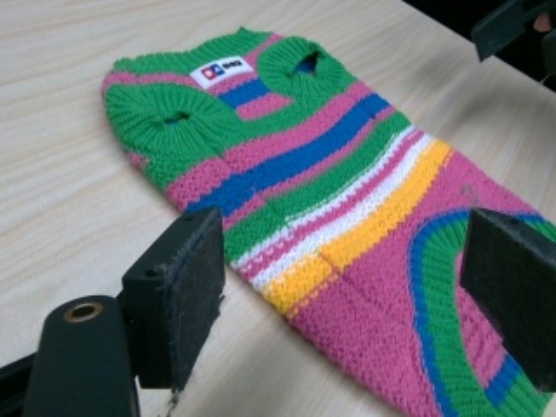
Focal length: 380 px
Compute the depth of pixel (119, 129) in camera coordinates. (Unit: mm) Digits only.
181
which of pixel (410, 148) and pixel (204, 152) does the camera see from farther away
pixel (410, 148)
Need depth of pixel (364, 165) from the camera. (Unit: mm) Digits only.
210
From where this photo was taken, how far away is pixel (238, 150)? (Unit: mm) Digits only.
186
